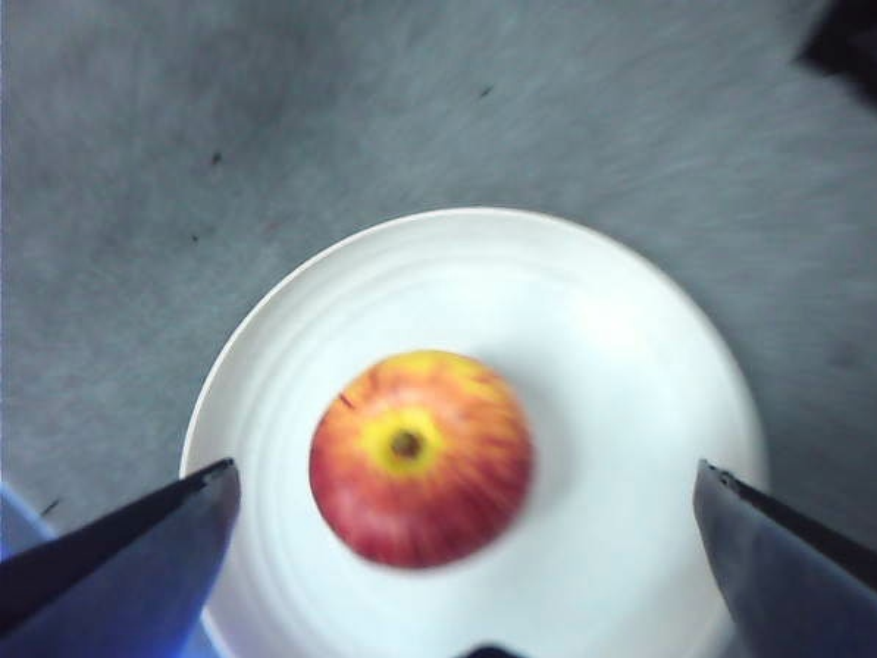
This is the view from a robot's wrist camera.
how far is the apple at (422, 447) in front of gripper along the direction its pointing roughly 51 millimeters
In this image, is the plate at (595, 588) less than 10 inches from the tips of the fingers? yes
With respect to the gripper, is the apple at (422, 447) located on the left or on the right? left
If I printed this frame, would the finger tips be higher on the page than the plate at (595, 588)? yes
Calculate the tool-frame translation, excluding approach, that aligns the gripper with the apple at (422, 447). 17 millimeters left, 22 millimeters down
